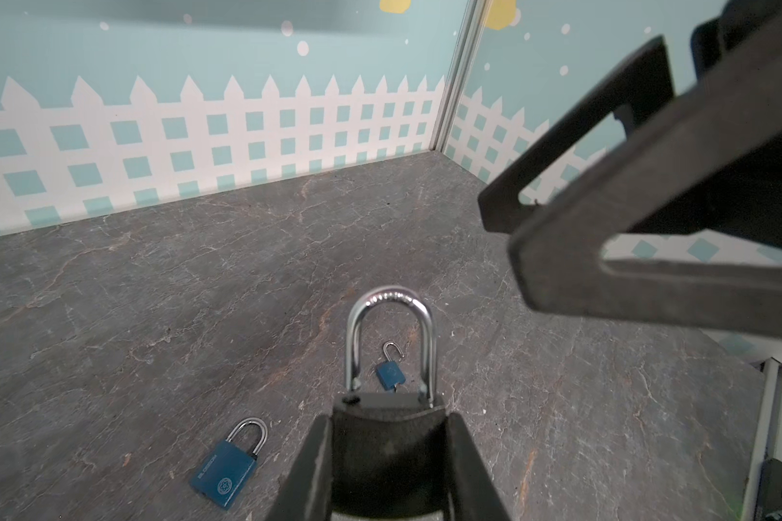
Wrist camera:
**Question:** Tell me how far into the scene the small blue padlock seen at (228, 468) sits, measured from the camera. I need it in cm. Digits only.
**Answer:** 26.3

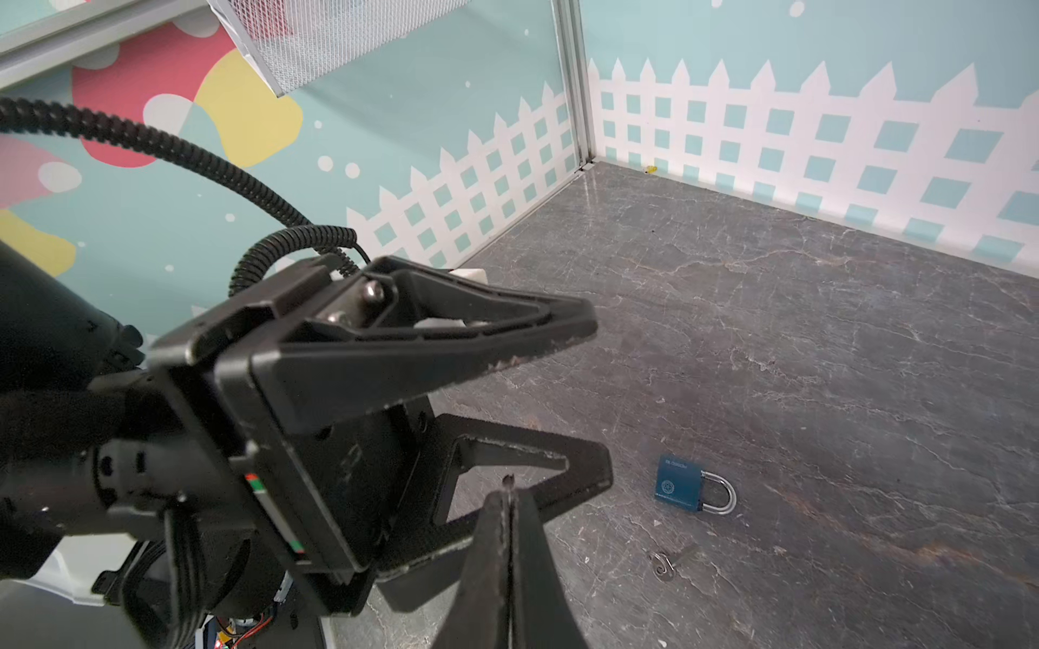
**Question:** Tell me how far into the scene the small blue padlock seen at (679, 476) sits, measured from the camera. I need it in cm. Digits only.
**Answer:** 32.2

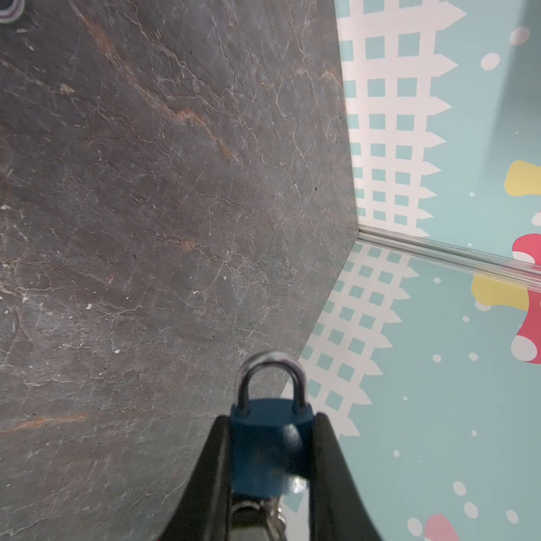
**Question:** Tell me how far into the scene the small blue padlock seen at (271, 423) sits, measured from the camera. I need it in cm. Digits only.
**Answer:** 8.5

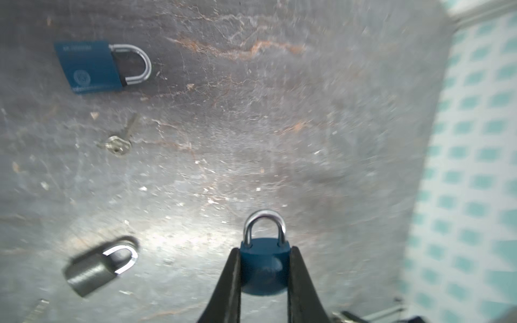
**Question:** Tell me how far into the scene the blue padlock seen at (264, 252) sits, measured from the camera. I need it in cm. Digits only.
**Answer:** 8.5

